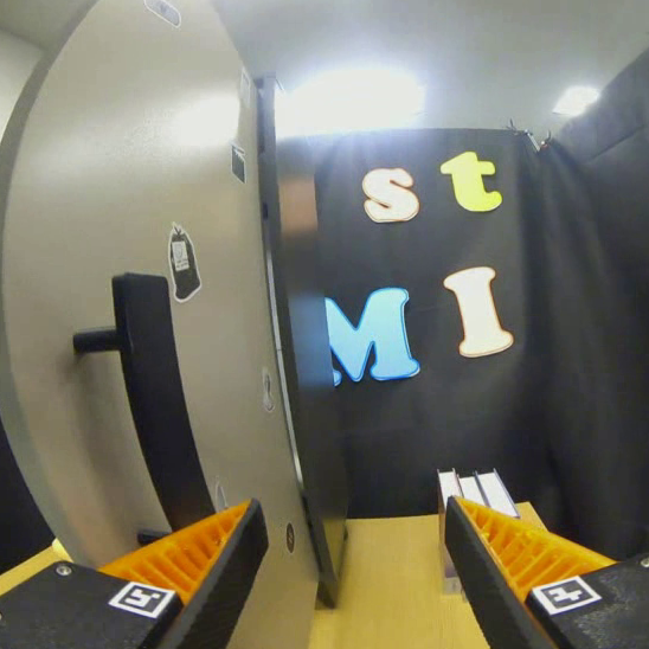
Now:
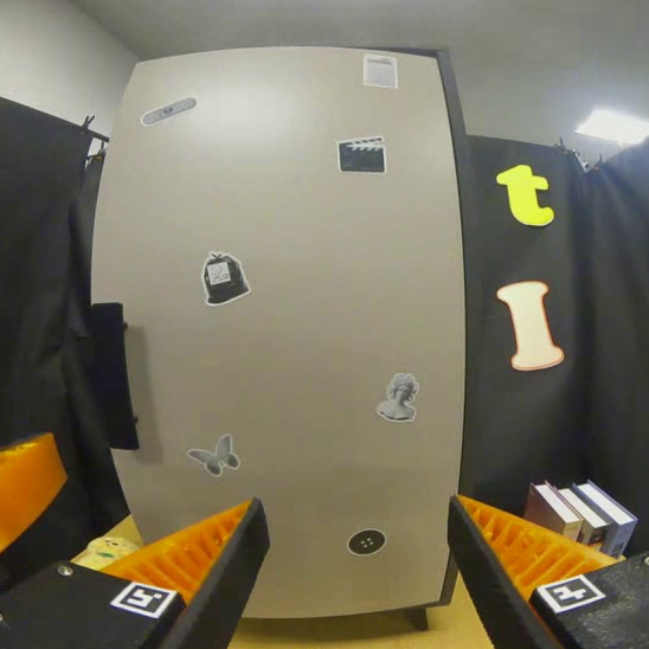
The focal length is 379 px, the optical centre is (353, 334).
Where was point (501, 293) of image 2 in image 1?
[447, 281]
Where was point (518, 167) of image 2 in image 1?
[463, 154]
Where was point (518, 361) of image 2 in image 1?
[465, 348]
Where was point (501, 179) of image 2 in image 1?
[445, 168]
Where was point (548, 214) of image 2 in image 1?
[496, 198]
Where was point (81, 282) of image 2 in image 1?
hidden
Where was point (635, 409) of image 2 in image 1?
[594, 393]
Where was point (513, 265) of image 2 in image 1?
[459, 253]
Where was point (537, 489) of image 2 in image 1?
[441, 478]
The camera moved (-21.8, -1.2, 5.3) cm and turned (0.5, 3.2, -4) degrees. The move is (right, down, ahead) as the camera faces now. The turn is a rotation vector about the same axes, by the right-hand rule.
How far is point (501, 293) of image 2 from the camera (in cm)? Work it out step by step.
Same point in image 1: (447, 281)
Lens distortion: too large to triangulate
Estimated depth ≈ 106.7 cm
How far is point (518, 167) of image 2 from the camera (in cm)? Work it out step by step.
Same point in image 1: (463, 154)
Lens distortion: too large to triangulate
Estimated depth ≈ 118.1 cm
